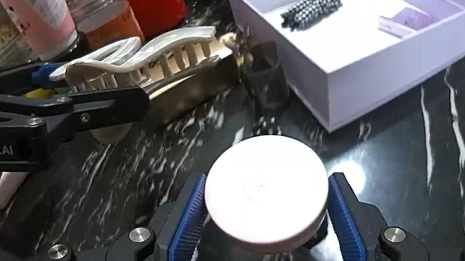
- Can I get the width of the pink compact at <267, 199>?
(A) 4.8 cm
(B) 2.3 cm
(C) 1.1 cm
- (A)
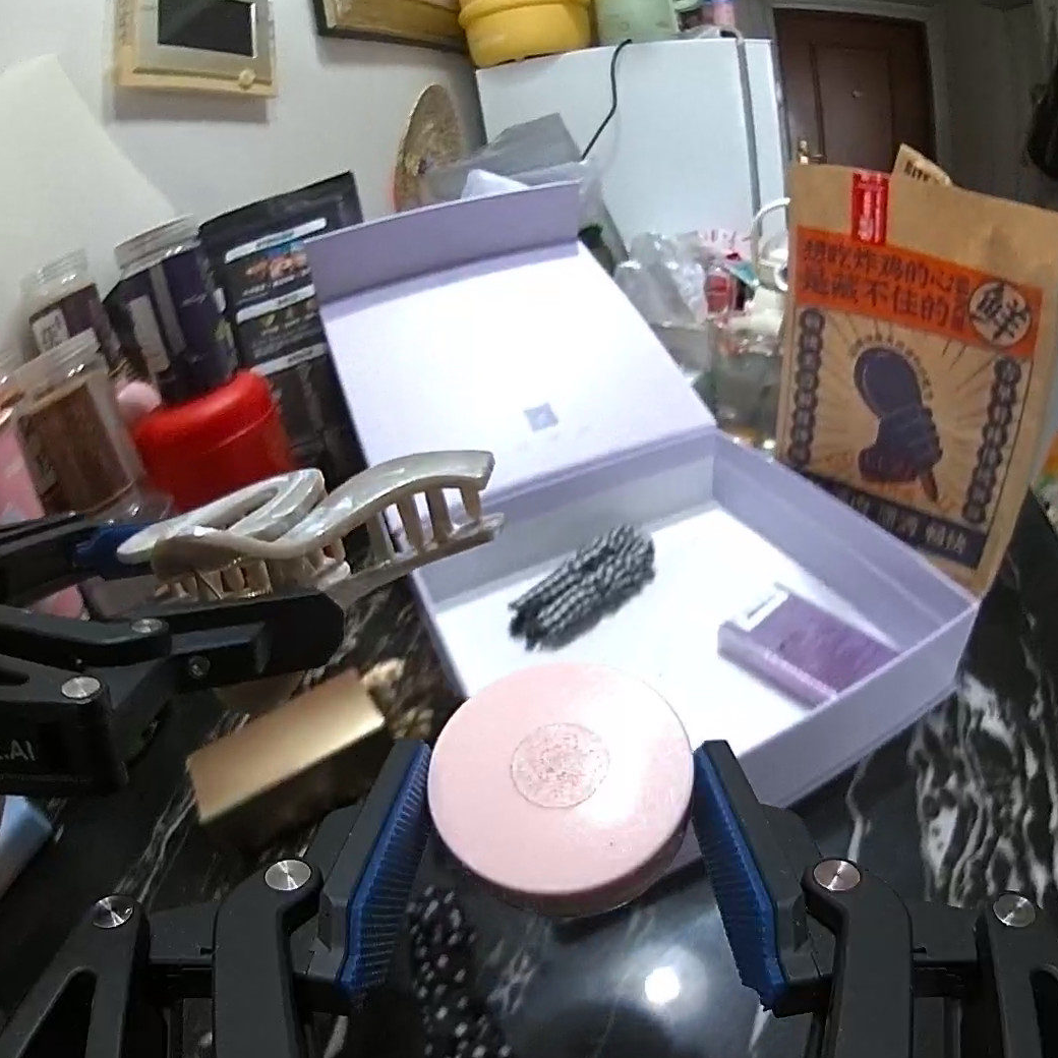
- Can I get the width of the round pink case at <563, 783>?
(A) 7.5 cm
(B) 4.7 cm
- (B)
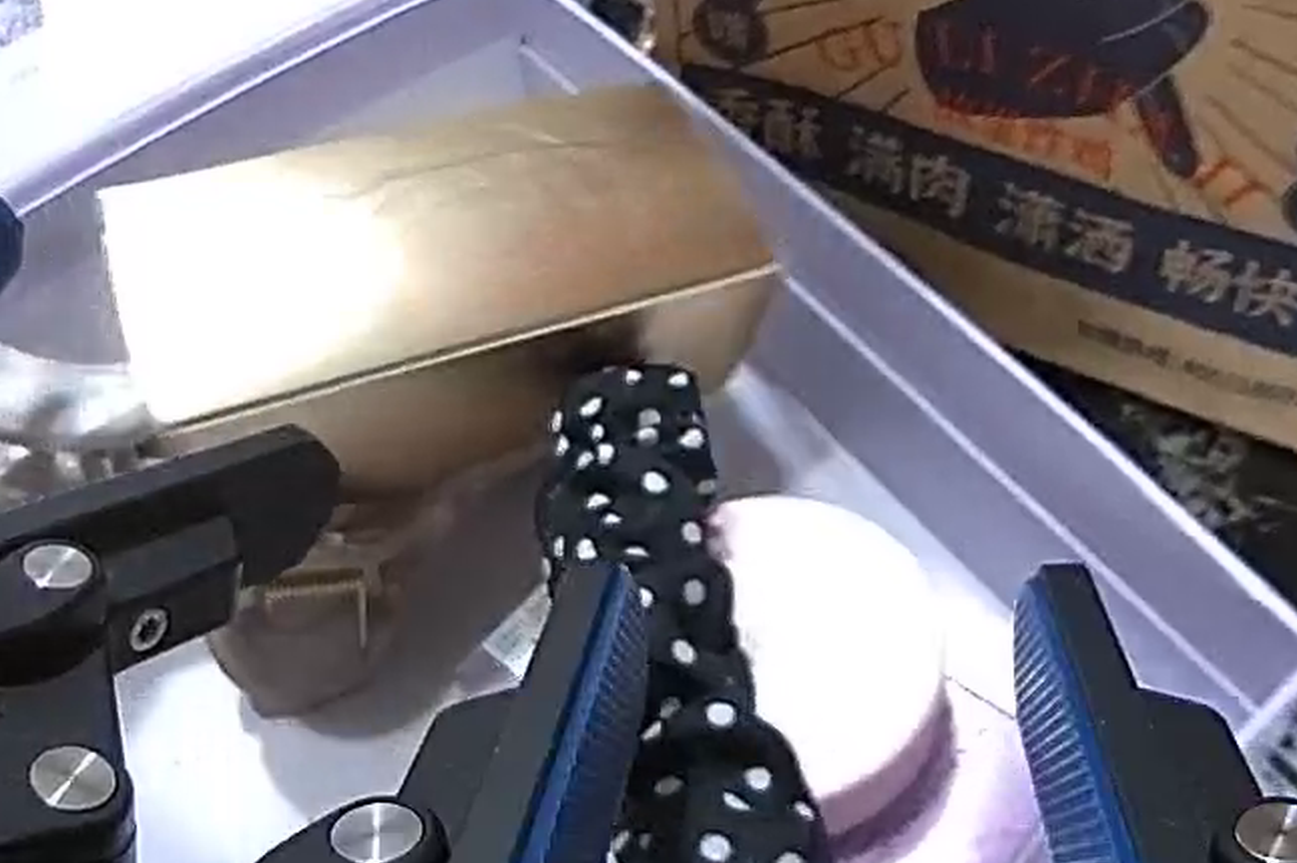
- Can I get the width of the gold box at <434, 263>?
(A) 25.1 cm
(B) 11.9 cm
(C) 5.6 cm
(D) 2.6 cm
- (C)
